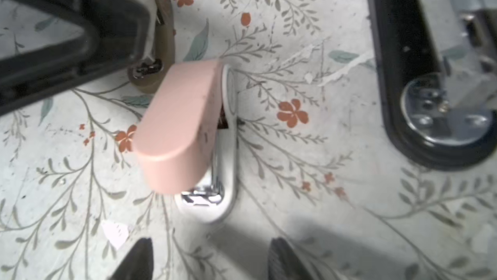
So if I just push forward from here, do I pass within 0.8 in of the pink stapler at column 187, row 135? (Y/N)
N
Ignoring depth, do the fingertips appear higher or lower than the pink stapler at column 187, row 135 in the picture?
lower
